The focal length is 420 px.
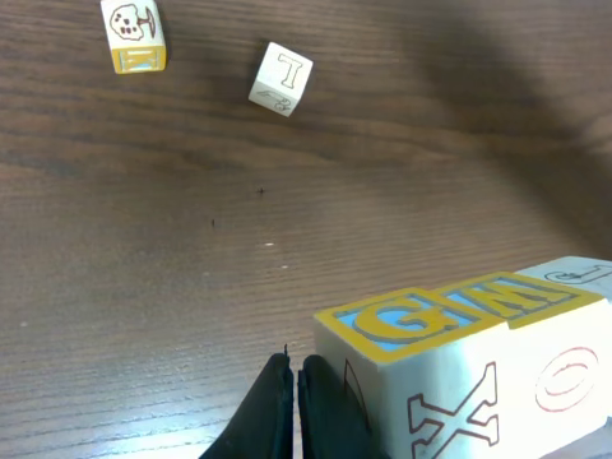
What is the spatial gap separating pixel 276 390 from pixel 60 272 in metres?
0.204

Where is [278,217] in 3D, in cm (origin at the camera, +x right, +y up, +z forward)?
(-1.8, 0.8, 27.4)

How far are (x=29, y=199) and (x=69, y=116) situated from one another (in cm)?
5.4

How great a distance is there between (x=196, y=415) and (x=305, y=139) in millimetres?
189

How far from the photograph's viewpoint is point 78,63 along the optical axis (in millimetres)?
248

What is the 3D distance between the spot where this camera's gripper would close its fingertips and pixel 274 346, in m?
0.171

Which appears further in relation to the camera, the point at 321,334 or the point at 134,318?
the point at 134,318

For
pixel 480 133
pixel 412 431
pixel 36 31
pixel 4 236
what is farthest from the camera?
pixel 480 133

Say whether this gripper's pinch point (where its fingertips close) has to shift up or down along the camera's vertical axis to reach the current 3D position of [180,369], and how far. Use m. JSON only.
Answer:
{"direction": "down", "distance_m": 0.048}

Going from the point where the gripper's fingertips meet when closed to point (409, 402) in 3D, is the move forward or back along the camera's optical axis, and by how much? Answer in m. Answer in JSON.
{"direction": "back", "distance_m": 0.024}

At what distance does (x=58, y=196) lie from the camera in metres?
0.234

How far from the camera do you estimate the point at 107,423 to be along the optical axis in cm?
22.5

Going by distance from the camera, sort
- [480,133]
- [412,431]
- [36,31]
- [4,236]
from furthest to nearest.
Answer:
[480,133] > [36,31] > [4,236] > [412,431]

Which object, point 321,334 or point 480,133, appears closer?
point 321,334

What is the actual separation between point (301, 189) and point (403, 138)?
0.305 feet

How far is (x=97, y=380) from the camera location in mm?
227

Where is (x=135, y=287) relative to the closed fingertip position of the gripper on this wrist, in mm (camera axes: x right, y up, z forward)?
(-97, 0, 145)

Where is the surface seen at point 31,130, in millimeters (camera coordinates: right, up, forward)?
(-159, 57, 235)

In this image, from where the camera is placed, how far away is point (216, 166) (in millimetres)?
266

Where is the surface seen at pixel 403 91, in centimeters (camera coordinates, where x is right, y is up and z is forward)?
(7.5, 10.7, 32.0)

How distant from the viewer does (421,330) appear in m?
0.080

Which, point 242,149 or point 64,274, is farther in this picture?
point 242,149

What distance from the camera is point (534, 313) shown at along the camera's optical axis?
85 mm

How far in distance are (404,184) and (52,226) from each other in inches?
9.14

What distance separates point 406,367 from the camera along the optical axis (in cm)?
7.1

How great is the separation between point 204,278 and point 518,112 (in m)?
0.294

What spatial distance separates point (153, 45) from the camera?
0.772ft
